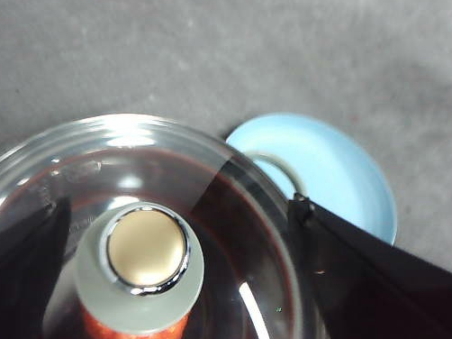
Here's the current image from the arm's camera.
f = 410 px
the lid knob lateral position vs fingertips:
17 mm to the left
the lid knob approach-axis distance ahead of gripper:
51 mm
